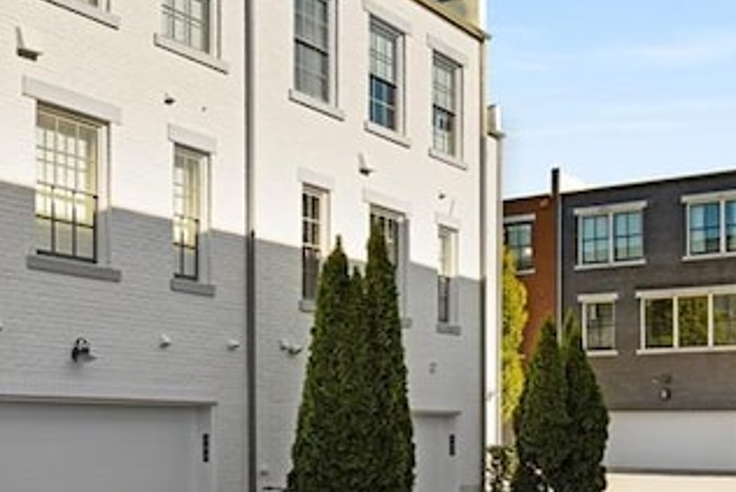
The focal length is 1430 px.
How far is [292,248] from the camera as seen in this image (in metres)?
21.0

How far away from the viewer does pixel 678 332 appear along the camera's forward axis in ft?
150

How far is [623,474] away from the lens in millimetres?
44704

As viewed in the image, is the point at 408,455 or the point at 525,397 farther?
the point at 525,397

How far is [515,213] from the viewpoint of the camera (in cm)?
4980

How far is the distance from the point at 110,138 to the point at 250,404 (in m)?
4.55

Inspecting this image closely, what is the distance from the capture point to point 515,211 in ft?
163

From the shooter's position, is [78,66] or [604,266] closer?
[78,66]

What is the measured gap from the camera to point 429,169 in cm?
2560

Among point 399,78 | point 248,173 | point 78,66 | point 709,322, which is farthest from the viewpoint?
point 709,322

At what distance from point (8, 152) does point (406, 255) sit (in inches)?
401

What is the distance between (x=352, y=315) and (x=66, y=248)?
4135 millimetres

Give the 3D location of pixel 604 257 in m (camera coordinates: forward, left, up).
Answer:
(47.52, -7.75, -0.37)

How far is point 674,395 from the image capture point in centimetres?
4559

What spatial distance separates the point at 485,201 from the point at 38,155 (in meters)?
13.2

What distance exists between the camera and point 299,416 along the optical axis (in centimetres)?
1917

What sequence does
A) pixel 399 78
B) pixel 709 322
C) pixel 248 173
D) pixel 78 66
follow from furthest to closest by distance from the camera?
pixel 709 322, pixel 399 78, pixel 248 173, pixel 78 66

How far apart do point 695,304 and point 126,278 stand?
31.2 meters

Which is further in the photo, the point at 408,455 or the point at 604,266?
the point at 604,266

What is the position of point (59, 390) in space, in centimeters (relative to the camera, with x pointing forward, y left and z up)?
(1619, 348, -163)

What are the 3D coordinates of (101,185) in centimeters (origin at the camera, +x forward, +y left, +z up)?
(1713, 321, 73)

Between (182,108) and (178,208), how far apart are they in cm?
131

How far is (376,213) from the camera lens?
78.1ft
